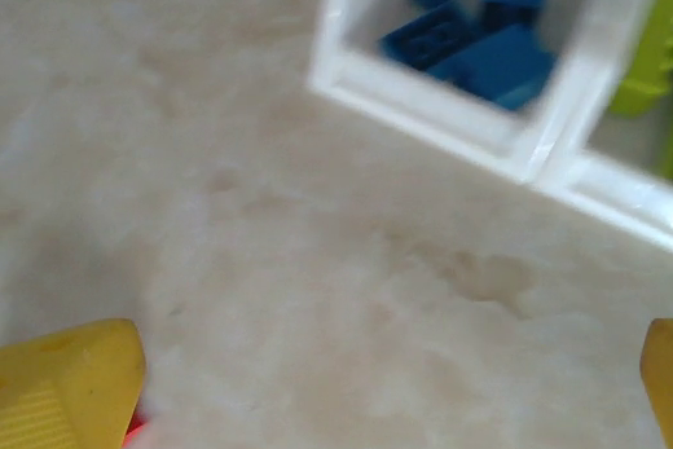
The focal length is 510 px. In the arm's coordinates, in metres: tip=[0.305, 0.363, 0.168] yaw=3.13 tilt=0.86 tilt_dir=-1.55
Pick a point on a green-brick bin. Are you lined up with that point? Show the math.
Green-brick bin: pixel (663, 212)
Where the gripper would land if lowered straight down: (406, 362)
Offset right in the image ≈ 0.114 m
Offset up in the image ≈ 0.058 m
Image right, in the arm's axes = (cos(yaw), sin(yaw)) = (cos(3.13), sin(3.13)) = (-1.000, 0.012)
Image up, in the arm's axes = (-sin(yaw), cos(yaw)) = (-0.012, -1.000)
Move = offset right · image right + offset up · image up = 0.114 · (-1.000, 0.012) + 0.058 · (-0.012, -1.000) = (-0.115, -0.057) m
Target = tip + move = (0.305, 0.363) + (-0.115, -0.057) = (0.190, 0.306) m
Length of the move = √((-0.115)² + (-0.057)²) = 0.128 m
Lined up (within 0.02 m)? 0.128 ≥ 0.02, so no
